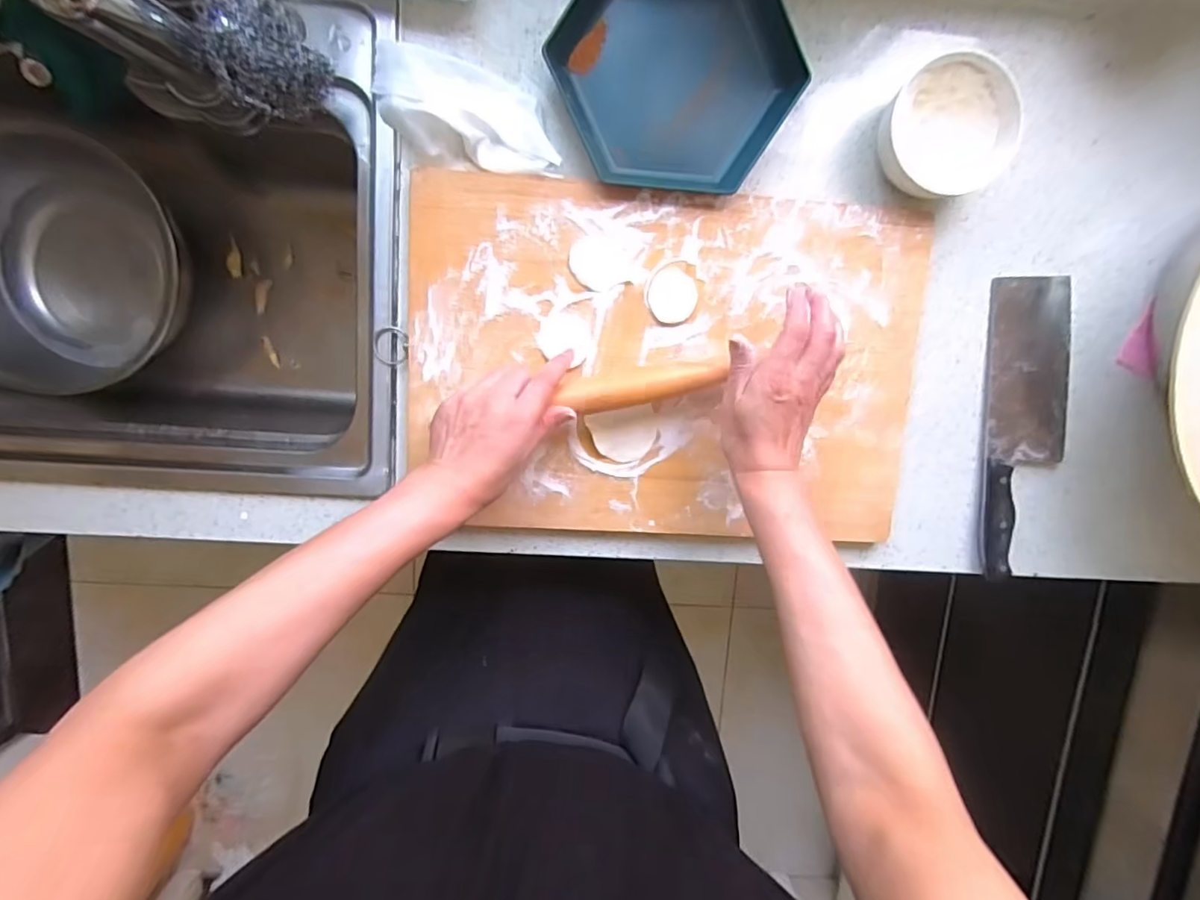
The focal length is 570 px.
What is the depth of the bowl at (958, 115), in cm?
49.6
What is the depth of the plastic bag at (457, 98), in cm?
47.9
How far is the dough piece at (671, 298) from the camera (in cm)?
51.1
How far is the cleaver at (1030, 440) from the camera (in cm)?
56.1
